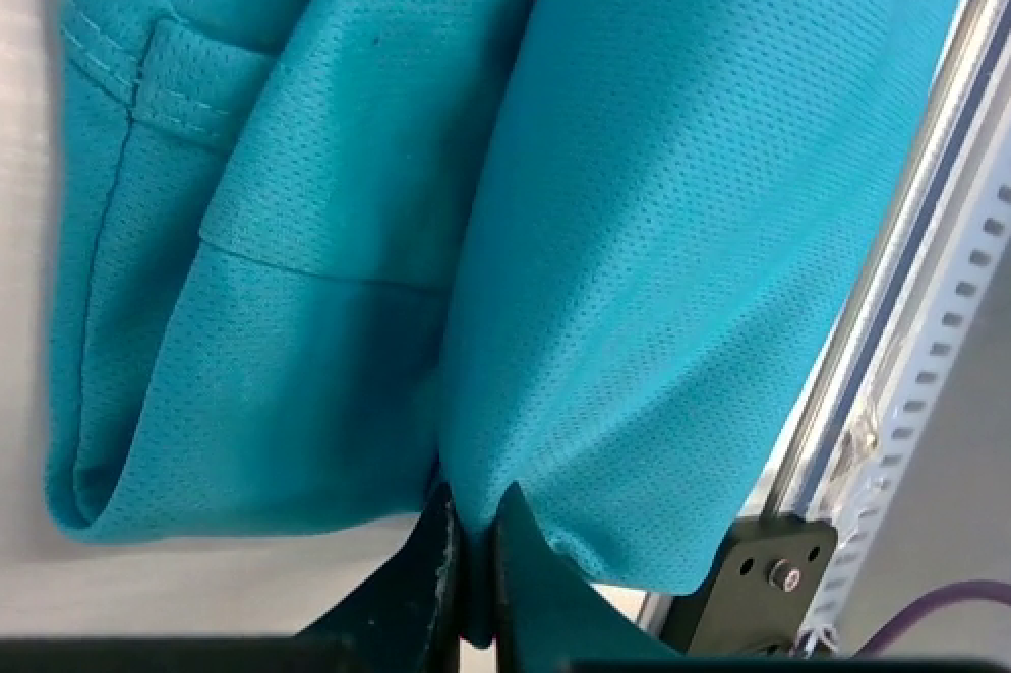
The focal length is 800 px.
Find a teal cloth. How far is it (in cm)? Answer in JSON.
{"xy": [501, 194], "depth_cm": 12.3}
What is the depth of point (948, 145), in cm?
23.3
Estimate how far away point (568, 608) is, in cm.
8.7
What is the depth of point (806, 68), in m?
0.116
